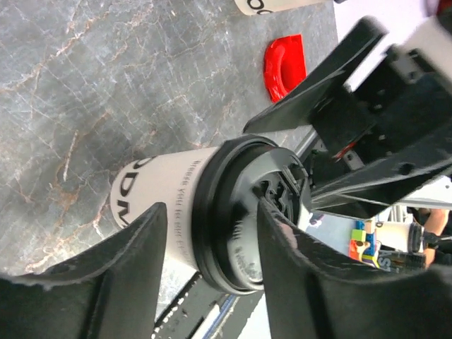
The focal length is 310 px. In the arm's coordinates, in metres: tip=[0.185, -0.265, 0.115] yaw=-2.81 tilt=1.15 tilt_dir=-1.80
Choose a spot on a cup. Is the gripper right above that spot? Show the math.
Cup: at (210, 181)
Where the gripper would land: (210, 208)
Error right in the image ≈ -0.004 m
Error up in the image ≈ 0.013 m
Image right, in the arm's axes = (cos(yaw), sin(yaw)) = (cos(-2.81), sin(-2.81)) = (-0.946, -0.326)
Image up, in the arm's axes = (-sin(yaw), cos(yaw)) = (0.326, -0.946)
Move = error right × image right + error up × image up = -0.004 × (-0.946, -0.326) + 0.013 × (0.326, -0.946) = (0.008, -0.011) m
Target = tip + move = (0.185, -0.265) + (0.008, -0.011) = (0.193, -0.276) m
Length of the move = √(0.008² + (-0.011)²) = 0.014 m
Lined up (within 0.02 m)? 0.014 < 0.02, so yes
